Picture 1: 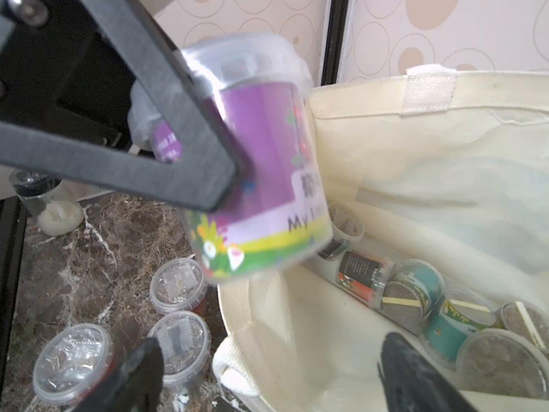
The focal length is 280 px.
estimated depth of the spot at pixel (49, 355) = 0.29 meters.
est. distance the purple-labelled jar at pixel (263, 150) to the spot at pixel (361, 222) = 0.39 meters.
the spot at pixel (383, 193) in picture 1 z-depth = 0.35 meters.
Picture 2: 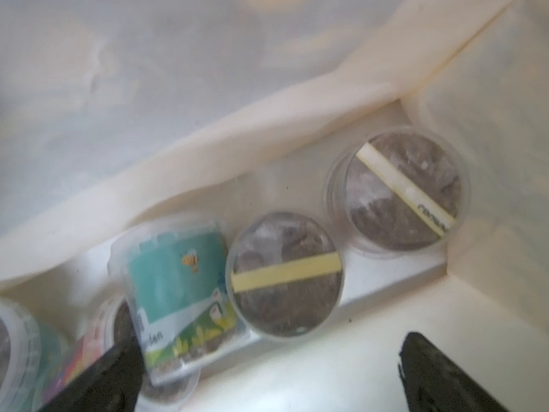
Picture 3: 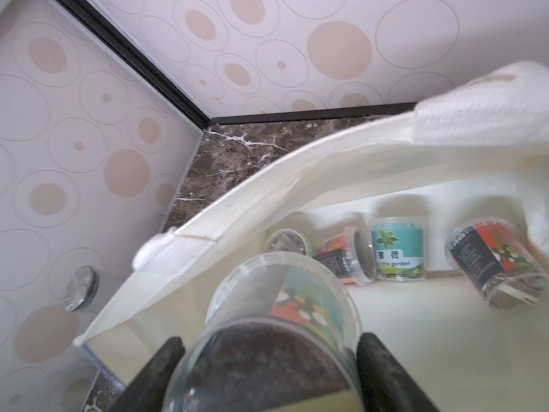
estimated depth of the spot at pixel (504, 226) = 0.28 meters.
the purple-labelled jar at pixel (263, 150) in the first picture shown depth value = 0.08 meters.
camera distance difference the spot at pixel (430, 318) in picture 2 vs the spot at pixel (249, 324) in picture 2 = 0.04 meters.
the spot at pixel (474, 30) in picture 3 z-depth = 0.34 meters.
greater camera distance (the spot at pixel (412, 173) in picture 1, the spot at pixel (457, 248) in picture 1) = The spot at pixel (457, 248) in picture 1.
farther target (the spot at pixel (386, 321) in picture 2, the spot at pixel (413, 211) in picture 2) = The spot at pixel (386, 321) in picture 2.
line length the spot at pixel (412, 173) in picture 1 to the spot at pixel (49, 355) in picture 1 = 0.42 meters.
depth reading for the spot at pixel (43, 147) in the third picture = 0.51 meters.
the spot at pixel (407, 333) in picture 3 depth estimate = 0.33 meters.
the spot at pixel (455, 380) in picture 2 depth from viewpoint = 0.07 meters.
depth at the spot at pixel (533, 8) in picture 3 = 0.30 meters.
